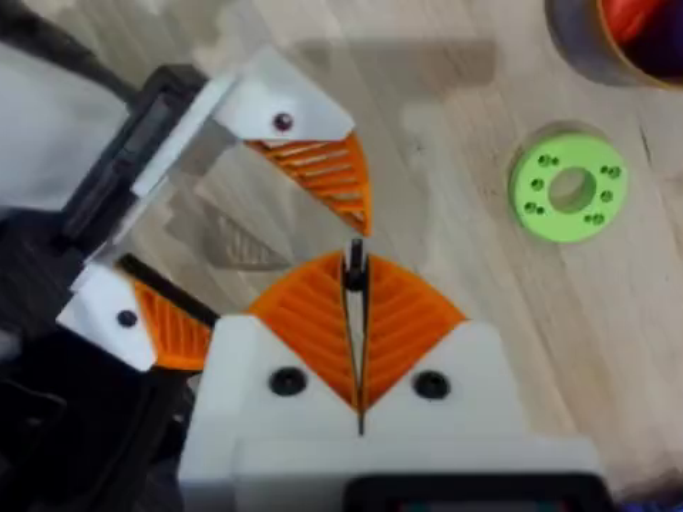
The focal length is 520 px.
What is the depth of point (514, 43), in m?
0.39
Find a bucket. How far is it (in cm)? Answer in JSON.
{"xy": [591, 50], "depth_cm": 33.7}
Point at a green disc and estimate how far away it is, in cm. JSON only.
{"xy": [565, 215], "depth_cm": 41.7}
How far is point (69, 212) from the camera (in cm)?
22.8
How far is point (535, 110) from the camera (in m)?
0.41
